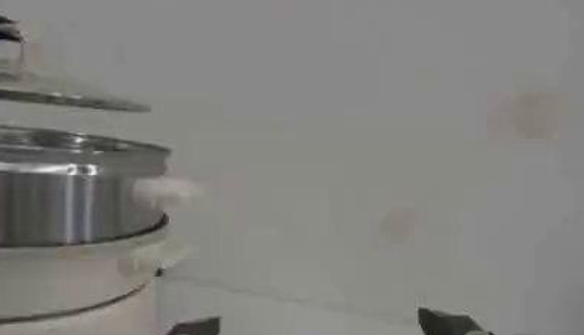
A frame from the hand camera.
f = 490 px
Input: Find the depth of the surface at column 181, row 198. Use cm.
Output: Around 44.5 centimetres.
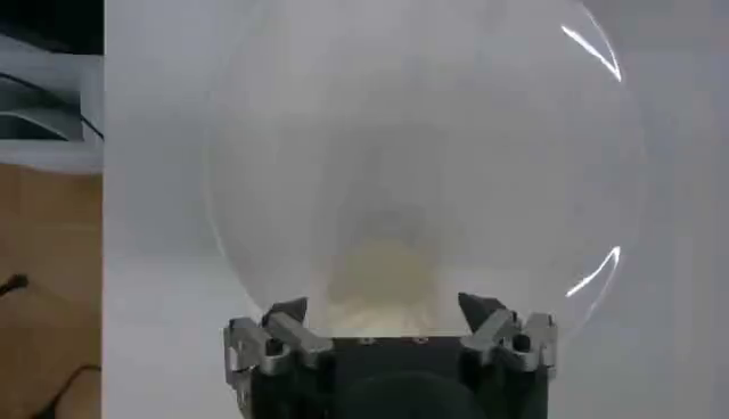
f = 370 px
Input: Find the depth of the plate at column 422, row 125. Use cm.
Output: Around 27.0 centimetres.
